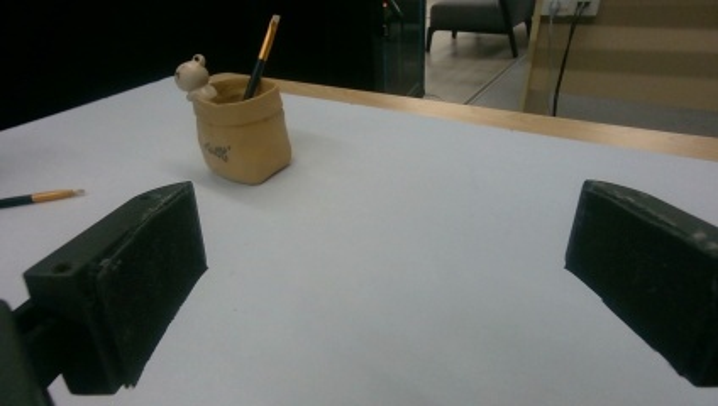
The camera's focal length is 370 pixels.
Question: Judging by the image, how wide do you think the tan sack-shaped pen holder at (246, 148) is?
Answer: roughly 74 millimetres

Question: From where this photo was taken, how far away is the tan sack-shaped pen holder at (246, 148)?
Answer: roughly 311 millimetres

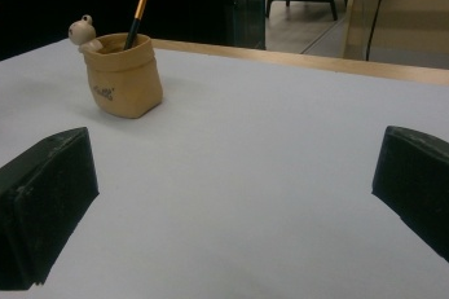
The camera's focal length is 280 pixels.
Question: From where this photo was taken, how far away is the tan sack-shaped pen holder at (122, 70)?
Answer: roughly 288 millimetres

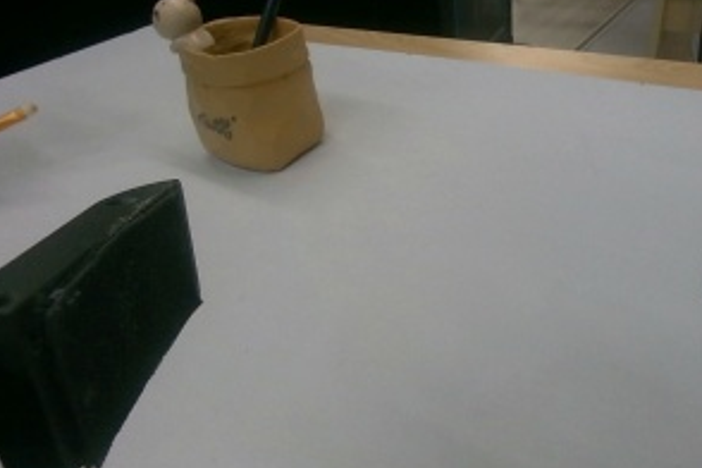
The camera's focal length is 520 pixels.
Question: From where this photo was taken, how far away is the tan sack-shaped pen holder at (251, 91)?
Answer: roughly 295 millimetres

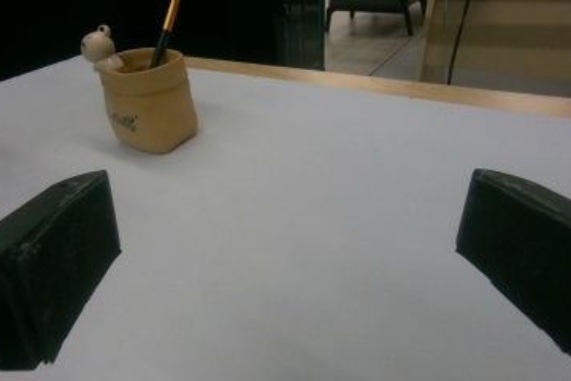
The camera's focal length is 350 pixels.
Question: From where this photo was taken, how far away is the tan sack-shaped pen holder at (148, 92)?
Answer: roughly 286 millimetres

